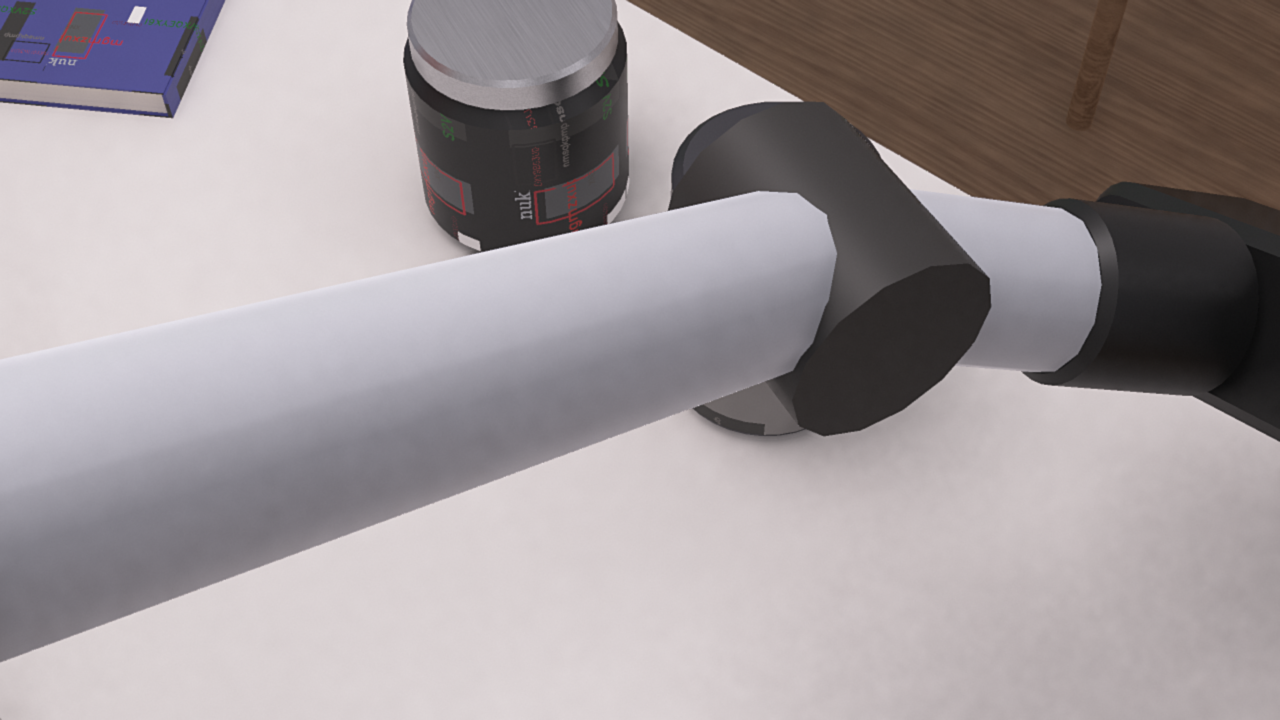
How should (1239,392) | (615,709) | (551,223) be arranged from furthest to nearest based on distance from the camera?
(551,223)
(615,709)
(1239,392)

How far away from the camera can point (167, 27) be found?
2.446 feet

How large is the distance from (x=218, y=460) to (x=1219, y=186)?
1624mm

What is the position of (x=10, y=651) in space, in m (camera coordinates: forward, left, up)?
(0.240, 0.093, -0.043)

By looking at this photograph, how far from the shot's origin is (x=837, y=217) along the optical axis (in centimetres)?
38.9

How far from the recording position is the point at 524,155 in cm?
62.5

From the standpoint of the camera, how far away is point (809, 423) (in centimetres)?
40.5

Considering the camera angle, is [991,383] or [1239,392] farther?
[991,383]

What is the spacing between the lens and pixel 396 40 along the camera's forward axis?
29.99 inches

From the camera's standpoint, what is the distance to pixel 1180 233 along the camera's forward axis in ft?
1.443

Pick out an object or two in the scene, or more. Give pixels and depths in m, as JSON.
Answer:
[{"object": "jar", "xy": [518, 116], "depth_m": 0.613}]

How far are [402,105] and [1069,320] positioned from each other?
0.395 m

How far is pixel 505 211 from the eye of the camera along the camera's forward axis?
64.9 cm

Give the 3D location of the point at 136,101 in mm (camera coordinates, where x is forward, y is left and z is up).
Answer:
(728, 225, 115)

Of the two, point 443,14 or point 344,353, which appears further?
point 443,14

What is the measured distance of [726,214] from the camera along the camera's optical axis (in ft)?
1.221

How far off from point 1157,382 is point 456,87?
286 millimetres

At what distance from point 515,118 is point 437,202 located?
0.071m
